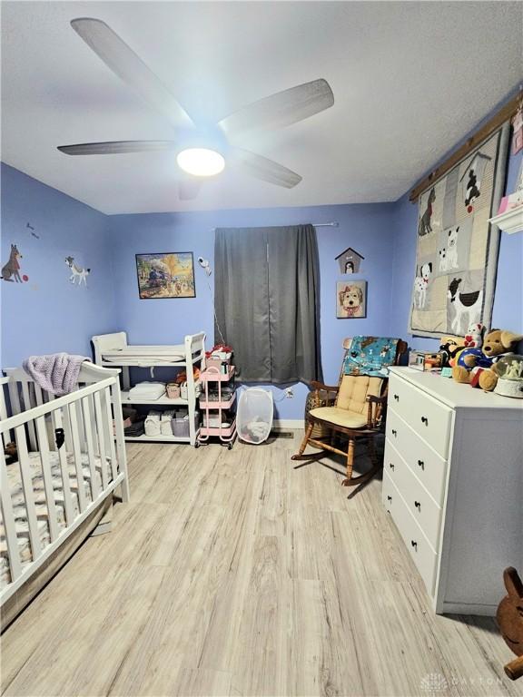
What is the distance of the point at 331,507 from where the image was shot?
1.81 metres

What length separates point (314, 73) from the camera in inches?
46.3

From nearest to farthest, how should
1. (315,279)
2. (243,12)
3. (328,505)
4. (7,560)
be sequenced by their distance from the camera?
(243,12)
(7,560)
(328,505)
(315,279)

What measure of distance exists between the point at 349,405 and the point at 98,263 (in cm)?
277

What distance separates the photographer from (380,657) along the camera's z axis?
103 centimetres

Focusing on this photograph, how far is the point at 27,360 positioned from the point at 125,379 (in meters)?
1.30

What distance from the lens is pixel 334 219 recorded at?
2.70 m

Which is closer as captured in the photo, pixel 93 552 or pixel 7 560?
pixel 7 560

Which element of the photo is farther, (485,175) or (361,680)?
(485,175)

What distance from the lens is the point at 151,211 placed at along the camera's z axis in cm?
274

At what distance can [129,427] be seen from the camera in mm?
2730

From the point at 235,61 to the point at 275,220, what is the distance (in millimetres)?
1678

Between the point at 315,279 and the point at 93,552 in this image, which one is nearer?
the point at 93,552

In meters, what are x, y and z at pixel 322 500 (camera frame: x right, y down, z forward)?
(0.42, 1.05, 1.88)

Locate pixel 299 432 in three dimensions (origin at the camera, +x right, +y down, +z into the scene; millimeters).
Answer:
(404, 900, 2908)

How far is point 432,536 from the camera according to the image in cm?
118

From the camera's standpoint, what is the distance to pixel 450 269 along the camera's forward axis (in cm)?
175

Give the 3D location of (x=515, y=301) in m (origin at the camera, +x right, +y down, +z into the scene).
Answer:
(1.22, -0.22, 1.30)

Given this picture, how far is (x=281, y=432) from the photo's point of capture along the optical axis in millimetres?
2916

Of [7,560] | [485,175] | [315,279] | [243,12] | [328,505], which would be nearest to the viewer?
[243,12]

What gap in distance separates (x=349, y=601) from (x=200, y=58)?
2393 mm

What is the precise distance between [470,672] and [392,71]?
7.77 ft

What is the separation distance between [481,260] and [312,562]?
1846 millimetres
